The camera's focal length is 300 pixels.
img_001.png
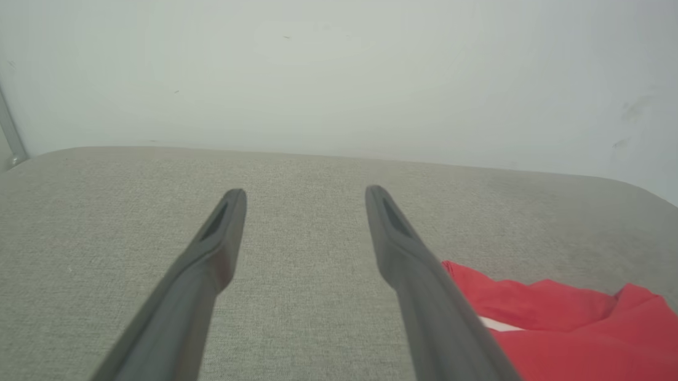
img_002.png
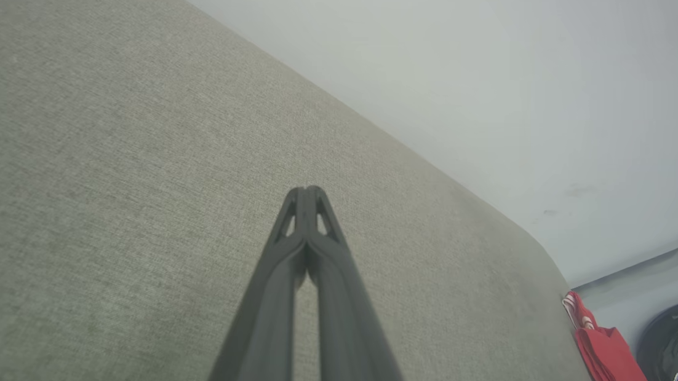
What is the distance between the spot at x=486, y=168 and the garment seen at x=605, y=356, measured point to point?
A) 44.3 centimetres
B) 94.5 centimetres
A) 44.3 centimetres
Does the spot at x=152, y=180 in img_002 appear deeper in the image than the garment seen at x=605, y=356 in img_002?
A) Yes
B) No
B) No
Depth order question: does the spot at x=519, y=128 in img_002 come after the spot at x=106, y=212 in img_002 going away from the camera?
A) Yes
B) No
A) Yes
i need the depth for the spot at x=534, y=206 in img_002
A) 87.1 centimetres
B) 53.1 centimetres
A) 87.1 centimetres
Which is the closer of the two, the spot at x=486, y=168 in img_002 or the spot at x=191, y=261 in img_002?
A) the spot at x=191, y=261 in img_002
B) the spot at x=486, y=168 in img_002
A) the spot at x=191, y=261 in img_002
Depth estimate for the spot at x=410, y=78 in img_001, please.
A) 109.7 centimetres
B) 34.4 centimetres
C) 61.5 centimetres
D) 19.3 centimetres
C) 61.5 centimetres
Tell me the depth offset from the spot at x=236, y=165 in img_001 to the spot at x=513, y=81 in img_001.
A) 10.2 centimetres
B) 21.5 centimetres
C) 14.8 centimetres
B) 21.5 centimetres
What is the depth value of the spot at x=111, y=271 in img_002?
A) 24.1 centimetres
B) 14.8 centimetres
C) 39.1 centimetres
B) 14.8 centimetres
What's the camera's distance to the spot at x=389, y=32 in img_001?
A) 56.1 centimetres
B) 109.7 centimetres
A) 56.1 centimetres
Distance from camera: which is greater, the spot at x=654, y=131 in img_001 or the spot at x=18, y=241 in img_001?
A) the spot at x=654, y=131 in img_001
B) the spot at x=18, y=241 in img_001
A) the spot at x=654, y=131 in img_001
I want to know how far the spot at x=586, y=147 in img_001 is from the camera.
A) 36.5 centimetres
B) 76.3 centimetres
B) 76.3 centimetres
